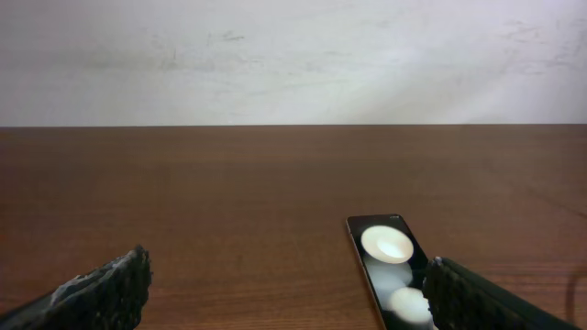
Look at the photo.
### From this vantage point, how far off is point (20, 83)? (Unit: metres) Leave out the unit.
0.527

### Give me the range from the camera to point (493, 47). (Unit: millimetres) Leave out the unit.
573

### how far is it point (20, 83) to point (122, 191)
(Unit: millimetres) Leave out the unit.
335

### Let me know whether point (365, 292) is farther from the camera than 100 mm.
yes

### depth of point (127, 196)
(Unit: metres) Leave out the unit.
0.393

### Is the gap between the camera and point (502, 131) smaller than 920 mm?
yes

